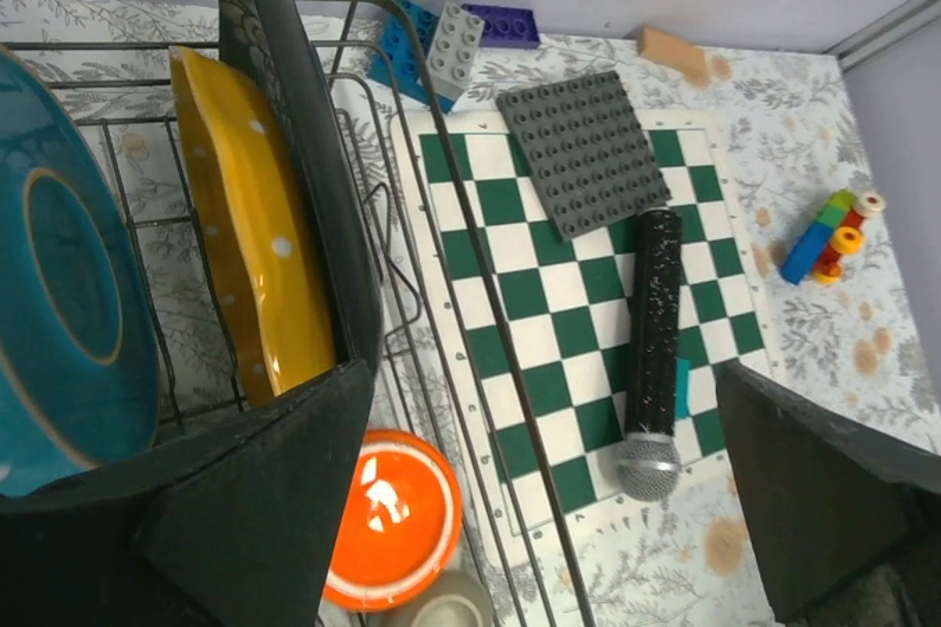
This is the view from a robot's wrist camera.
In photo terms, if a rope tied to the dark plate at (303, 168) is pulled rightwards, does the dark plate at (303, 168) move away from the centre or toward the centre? toward the centre
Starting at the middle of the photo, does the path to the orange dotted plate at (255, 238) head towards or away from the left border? towards
